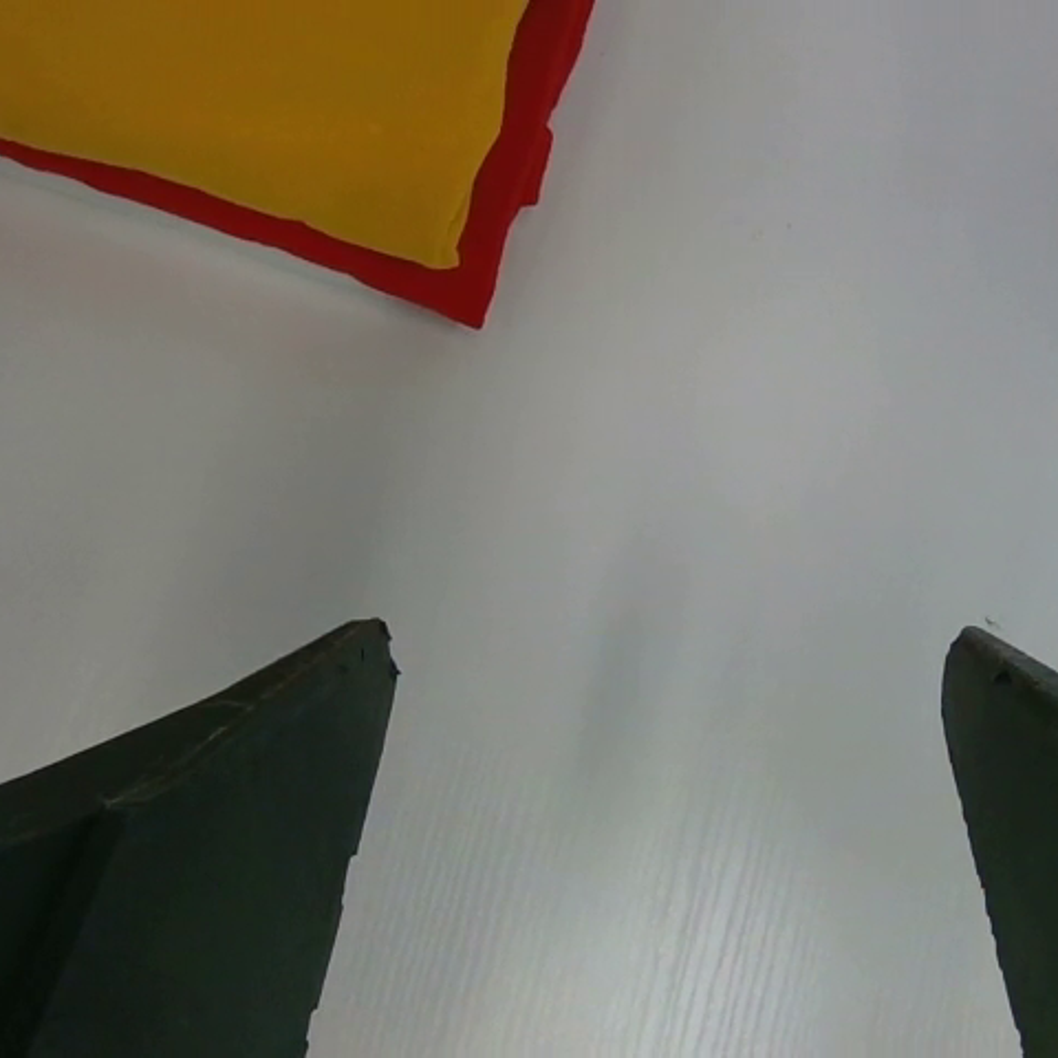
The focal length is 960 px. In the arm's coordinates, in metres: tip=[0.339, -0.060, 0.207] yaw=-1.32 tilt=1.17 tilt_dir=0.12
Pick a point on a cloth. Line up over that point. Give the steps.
Cloth: pixel (314, 109)
Going straight down, the gripper lands at: (486, 730)
Error right in the image ≈ -0.071 m
Error up in the image ≈ 0.170 m
Image right, in the arm's axes = (cos(yaw), sin(yaw)) = (cos(-1.32), sin(-1.32)) = (0.248, -0.969)
Image up, in the arm's axes = (-sin(yaw), cos(yaw)) = (0.969, 0.248)
Move = error right × image right + error up × image up = -0.071 × (0.248, -0.969) + 0.170 × (0.969, 0.248) = (0.147, 0.111) m
Target = tip + move = (0.339, -0.060) + (0.147, 0.111) = (0.486, 0.051) m
Length of the move = √(0.147² + 0.111²) = 0.184 m
Already lined up (within 0.02 m)? 0.184 ≥ 0.02, so no
